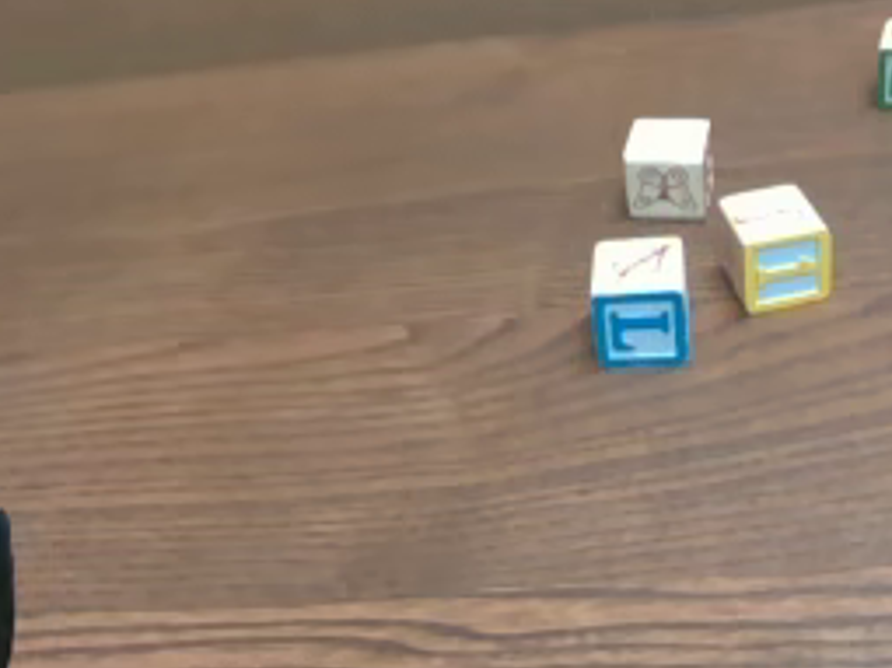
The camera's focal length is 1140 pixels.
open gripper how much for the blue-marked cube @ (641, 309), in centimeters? Approximately 3.0 cm.
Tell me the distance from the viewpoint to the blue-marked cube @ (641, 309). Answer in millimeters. About 362 mm from the camera.
